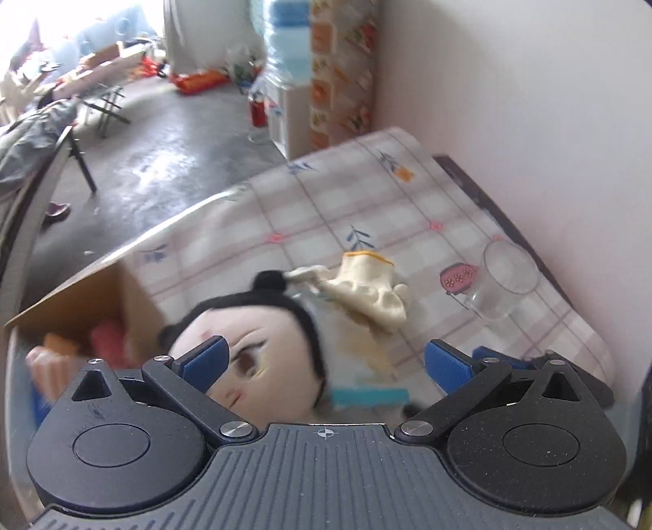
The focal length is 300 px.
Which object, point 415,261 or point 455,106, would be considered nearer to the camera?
point 415,261

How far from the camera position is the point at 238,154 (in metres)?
1.259

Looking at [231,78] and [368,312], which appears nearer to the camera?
[368,312]

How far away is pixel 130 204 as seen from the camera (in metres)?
1.073

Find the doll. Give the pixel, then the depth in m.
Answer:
[261,359], 0.199 m

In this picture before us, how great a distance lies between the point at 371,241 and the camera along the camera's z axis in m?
0.402

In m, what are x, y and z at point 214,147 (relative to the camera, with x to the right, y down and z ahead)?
(-0.542, -0.580, 1.310)

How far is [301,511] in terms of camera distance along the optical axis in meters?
0.041

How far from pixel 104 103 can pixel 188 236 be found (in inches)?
82.89

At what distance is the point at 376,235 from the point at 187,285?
25.9cm

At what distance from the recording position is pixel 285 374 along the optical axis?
0.199m

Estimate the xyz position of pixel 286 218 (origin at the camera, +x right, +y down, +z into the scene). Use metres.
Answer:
(-0.058, -0.072, 0.423)

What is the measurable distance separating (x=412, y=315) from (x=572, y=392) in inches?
10.92

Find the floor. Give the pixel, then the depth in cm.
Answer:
(163, 163), 124.5 cm

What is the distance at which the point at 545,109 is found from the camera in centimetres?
39.7

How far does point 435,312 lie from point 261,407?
23.1 cm

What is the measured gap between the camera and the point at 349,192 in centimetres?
45.3

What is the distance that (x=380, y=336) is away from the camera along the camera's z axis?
318 mm

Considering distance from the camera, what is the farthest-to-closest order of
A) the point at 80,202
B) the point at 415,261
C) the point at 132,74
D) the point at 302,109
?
1. the point at 132,74
2. the point at 80,202
3. the point at 302,109
4. the point at 415,261
